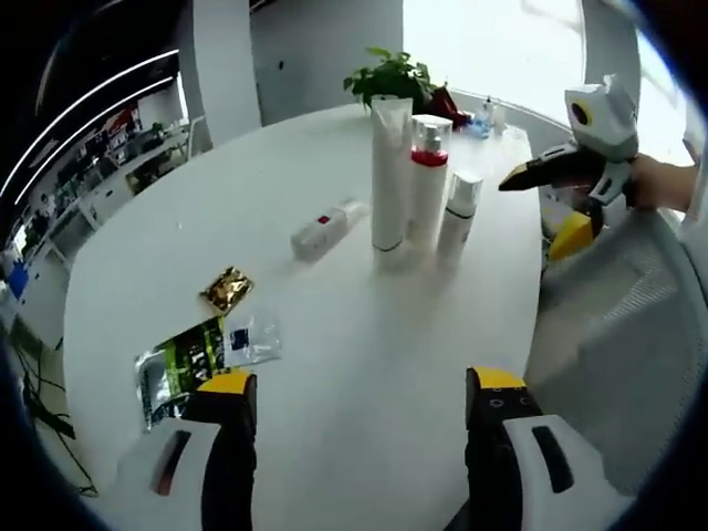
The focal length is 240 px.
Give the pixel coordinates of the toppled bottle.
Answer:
[324,230]

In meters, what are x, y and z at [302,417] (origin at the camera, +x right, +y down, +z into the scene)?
(-0.048, 0.130, 0.165)

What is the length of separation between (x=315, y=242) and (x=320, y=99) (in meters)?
2.972

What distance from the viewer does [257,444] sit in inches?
5.67

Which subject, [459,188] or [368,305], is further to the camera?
[368,305]

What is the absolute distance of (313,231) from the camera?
293 mm

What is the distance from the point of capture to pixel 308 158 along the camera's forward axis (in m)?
0.552

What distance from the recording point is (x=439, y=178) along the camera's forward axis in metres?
0.227

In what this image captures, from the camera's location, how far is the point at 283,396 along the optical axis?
0.584ft

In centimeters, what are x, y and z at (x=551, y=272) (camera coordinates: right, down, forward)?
(27.7, 1.1, 25.0)

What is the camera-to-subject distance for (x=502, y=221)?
349 millimetres

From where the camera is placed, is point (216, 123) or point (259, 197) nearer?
point (259, 197)

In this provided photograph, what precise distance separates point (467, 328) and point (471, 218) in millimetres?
115

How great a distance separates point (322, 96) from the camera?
2345 millimetres

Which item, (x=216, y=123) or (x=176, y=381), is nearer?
(x=176, y=381)

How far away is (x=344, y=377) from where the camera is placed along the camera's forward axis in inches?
7.56

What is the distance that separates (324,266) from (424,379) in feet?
0.576

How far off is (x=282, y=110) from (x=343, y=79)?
1.100 metres
